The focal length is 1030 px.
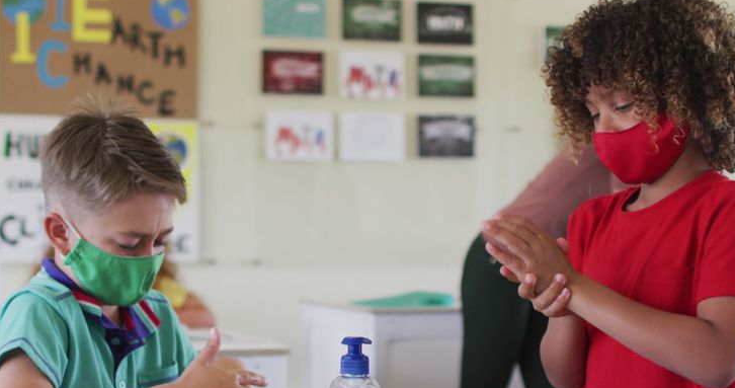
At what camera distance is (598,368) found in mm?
1199

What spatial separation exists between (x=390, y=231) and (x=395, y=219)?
2.2 inches

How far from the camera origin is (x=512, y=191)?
4.58m

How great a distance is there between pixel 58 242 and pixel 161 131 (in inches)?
118

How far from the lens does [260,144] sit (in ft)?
14.0

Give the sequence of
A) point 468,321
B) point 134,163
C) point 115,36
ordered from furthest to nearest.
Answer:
1. point 115,36
2. point 468,321
3. point 134,163

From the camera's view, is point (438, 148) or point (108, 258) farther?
point (438, 148)

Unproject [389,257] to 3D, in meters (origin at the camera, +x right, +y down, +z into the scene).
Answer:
(0.09, 0.28, 4.44)

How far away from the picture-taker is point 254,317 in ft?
14.1

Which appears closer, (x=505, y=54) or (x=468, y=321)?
(x=468, y=321)

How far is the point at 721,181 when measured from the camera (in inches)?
45.7

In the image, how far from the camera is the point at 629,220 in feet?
3.99

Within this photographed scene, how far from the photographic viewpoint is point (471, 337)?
2488 millimetres

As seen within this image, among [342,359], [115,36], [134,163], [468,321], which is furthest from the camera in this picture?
[115,36]

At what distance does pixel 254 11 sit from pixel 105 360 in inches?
128

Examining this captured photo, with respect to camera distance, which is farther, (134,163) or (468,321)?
(468,321)

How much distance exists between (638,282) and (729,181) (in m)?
0.15

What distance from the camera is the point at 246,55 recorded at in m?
4.28

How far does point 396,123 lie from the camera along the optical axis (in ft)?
14.5

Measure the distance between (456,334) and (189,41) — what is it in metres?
1.73

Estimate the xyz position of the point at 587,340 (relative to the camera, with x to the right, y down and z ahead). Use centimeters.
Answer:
(27, 18, 124)

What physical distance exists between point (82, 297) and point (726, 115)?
0.76 metres

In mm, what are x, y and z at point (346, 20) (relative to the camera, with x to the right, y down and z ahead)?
(-88, -733, 4378)
